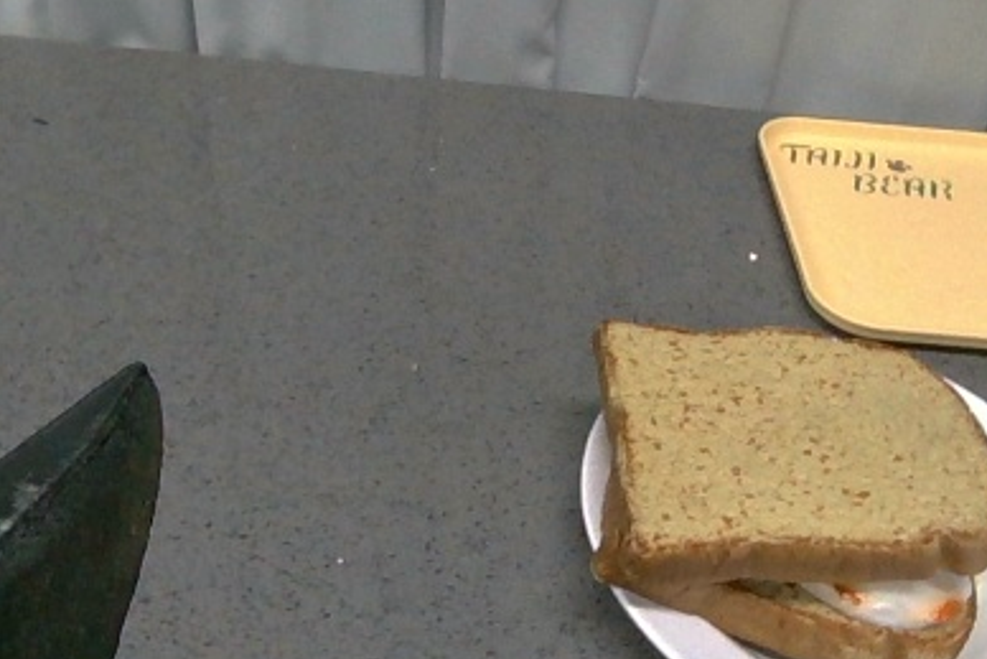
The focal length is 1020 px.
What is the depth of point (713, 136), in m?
0.720
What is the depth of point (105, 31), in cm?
78.0
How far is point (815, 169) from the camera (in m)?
0.671
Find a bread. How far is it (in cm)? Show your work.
Location: (782, 456)
Edge pixels: (775, 652), (812, 334)
Size in the image = sqrt((812 - 775)^2 + (652 - 334)^2) = 320 px
Real size: about 12.5 cm
Depth = focal length * real size / size in the image = 1020 * 12.5 / 320 = 39.8 cm
